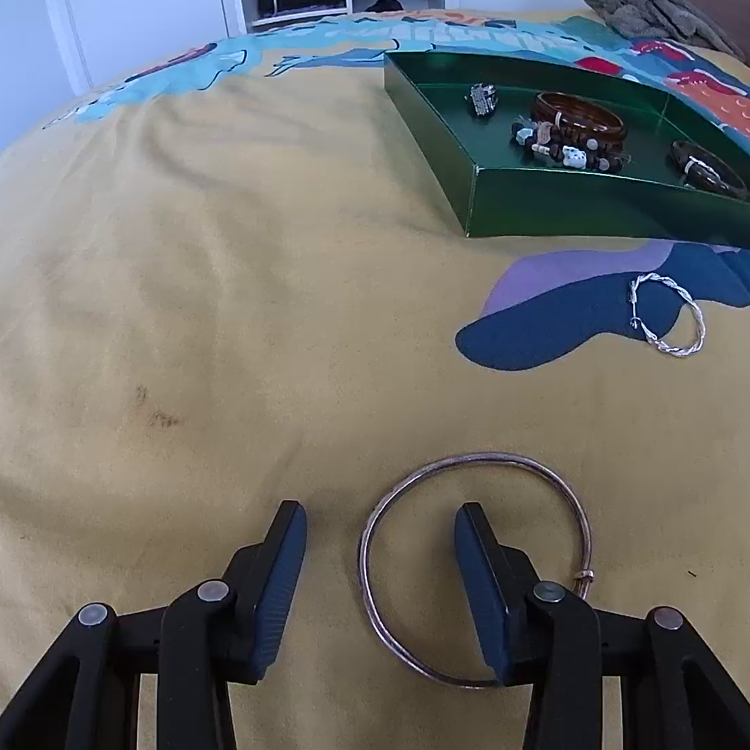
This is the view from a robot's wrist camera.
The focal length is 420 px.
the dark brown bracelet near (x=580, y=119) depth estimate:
0.212 m
